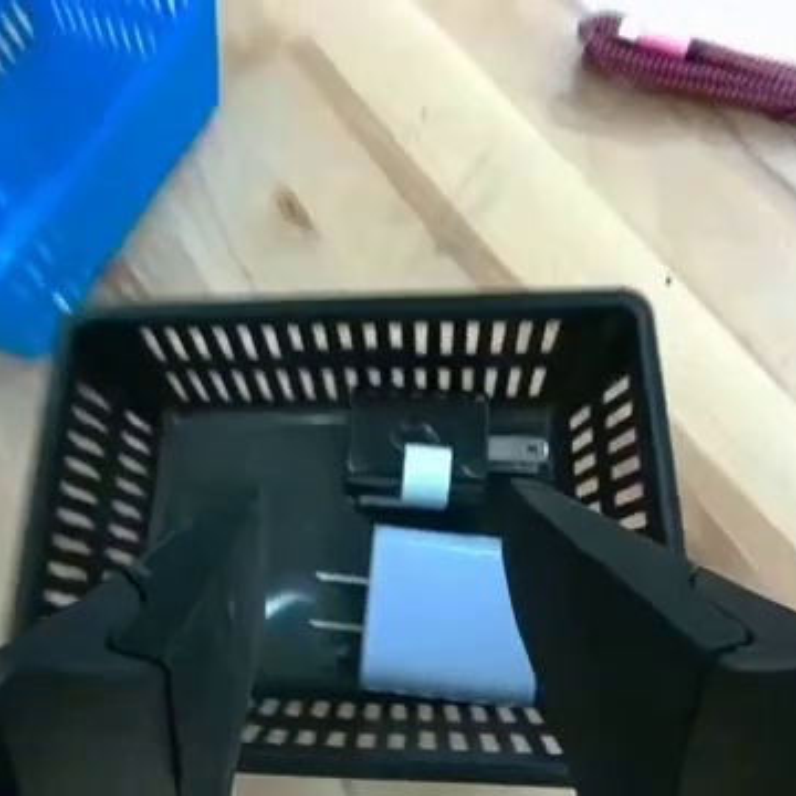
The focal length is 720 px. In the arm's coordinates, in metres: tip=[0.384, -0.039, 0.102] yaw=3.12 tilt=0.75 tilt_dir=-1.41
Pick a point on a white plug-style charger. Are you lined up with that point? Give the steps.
White plug-style charger: at (434, 609)
Spot straight below the gripper: (424, 580)
Offset right in the image ≈ 0.002 m
Offset up in the image ≈ -0.007 m
Image right, in the arm's axes = (cos(yaw), sin(yaw)) = (cos(3.12), sin(3.12)) = (-1.000, 0.022)
Image up, in the arm's axes = (-sin(yaw), cos(yaw)) = (-0.022, -1.000)
Move = offset right × image right + offset up × image up = 0.002 × (-1.000, 0.022) + (-0.007) × (-0.022, -1.000) = (-0.002, 0.007) m
Target = tip + move = (0.384, -0.039) + (-0.002, 0.007) = (0.382, -0.032) m
Distance to move = √((-0.002)² + 0.007²) = 0.007 m
Lined up (within 0.02 m)? 0.007 < 0.02, so yes
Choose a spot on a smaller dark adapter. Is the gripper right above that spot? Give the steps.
Smaller dark adapter: at (416, 449)
Spot straight below the gripper: (424, 580)
Offset right in the image ≈ -0.001 m
Offset up in the image ≈ 0.033 m
Image right, in the arm's axes = (cos(yaw), sin(yaw)) = (cos(3.12), sin(3.12)) = (-1.000, 0.022)
Image up, in the arm's axes = (-sin(yaw), cos(yaw)) = (-0.022, -1.000)
Move = offset right × image right + offset up × image up = -0.001 × (-1.000, 0.022) + 0.033 × (-0.022, -1.000) = (0.000, -0.033) m
Target = tip + move = (0.384, -0.039) + (0.000, -0.033) = (0.384, -0.072) m
Distance to move = √(0.000² + (-0.033)²) = 0.033 m
Lined up (within 0.02 m)? 0.033 ≥ 0.02, so no
